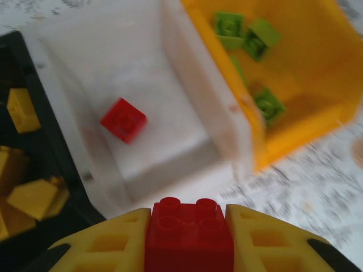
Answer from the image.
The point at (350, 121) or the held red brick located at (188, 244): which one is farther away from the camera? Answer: Looks like the point at (350, 121).
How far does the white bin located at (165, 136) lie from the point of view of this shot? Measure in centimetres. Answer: 23.1 centimetres from the camera.
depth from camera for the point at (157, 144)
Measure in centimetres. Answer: Approximately 22.9 centimetres.
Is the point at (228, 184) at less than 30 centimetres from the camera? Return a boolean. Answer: true
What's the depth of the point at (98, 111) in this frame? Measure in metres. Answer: About 0.232 metres from the camera.
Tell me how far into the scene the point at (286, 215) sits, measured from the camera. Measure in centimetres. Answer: Its depth is about 22.5 centimetres.
